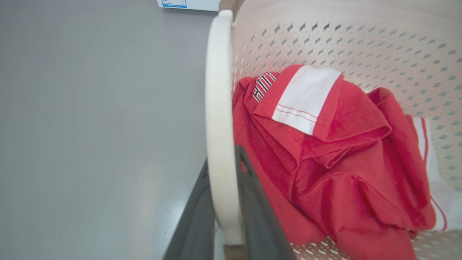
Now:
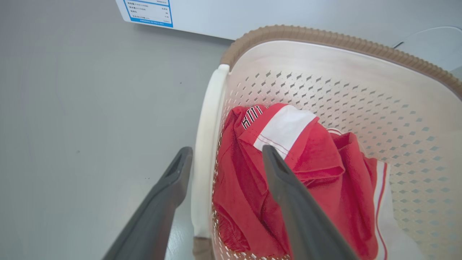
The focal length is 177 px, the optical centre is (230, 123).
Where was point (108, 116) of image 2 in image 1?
[101, 114]
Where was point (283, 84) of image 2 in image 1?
[295, 41]
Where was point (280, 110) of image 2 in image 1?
[298, 72]
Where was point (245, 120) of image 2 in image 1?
[257, 91]
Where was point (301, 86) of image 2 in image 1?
[317, 40]
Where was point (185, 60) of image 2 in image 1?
[175, 38]
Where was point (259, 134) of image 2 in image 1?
[277, 104]
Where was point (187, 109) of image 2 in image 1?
[187, 92]
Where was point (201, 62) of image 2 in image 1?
[194, 37]
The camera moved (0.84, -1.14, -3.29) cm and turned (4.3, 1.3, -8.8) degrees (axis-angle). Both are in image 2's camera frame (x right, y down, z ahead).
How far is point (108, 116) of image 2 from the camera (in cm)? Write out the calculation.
Match in image 1: (101, 114)
Lens distortion: small
With the camera's turn undone = (101, 114) rotated by (-4.3, -1.3, 8.8) degrees = (97, 107)
Parallax in x = 97 − 108 = -11 px
Pixels from centre = 97 − 230 = -133 px
Depth = (focal length × move right − pixels from centre × move ahead) / parallax = (177 × 0.84 − (-133) × (-3.29)) / (-11) = (148.68 − 437.57) / (-11) = -288.89 / (-11) = 26.3 cm
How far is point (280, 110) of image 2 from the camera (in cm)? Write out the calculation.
Match in image 1: (298, 72)
Lens distortion: small
With the camera's turn undone = (298, 72) rotated by (-4.3, -1.3, 8.8) degrees = (298, 97)
Parallax in x = 298 − 280 = 18 px
Pixels from centre = 298 − 230 = 68 px
Depth = (focal length × move right − pixels from centre × move ahead) / parallax = (177 × 0.84 − 68 × (-3.29)) / 18 = (148.68 − (-223.72)) / 18 = 372.4 / 18 = 20.7 cm
